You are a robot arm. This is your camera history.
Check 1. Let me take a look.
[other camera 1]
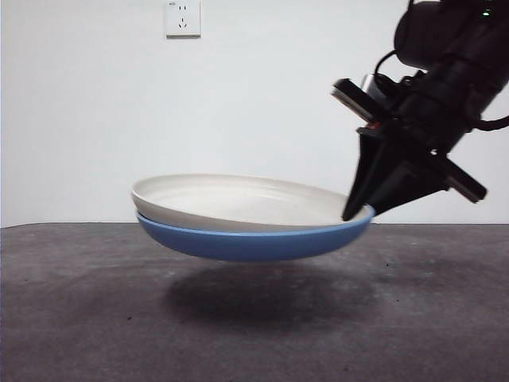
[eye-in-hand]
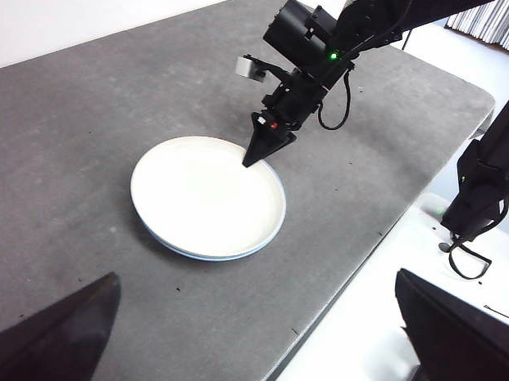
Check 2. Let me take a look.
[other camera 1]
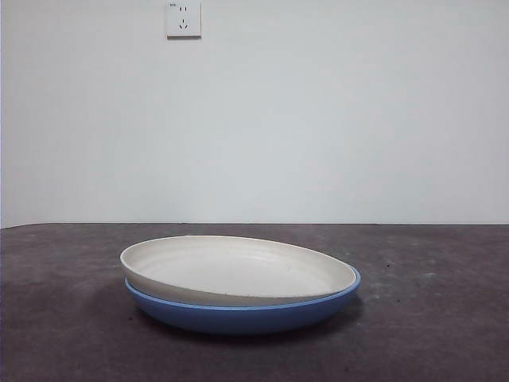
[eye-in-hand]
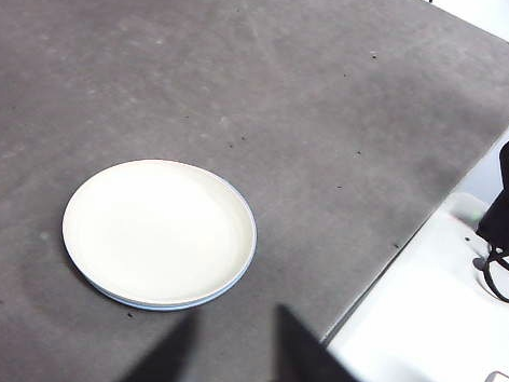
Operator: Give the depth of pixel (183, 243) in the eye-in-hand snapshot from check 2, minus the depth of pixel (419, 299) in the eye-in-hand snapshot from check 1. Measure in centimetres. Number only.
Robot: 43.6
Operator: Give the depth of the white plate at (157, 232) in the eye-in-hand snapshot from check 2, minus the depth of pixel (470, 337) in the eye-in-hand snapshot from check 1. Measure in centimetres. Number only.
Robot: 46.0
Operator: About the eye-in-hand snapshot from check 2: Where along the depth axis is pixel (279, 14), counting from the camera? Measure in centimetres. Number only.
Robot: 92.6
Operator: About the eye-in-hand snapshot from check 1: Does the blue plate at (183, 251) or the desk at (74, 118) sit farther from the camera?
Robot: desk
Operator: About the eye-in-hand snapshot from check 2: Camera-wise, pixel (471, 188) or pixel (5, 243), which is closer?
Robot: pixel (5, 243)
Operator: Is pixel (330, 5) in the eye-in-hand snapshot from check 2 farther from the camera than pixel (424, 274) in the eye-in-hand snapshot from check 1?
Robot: yes
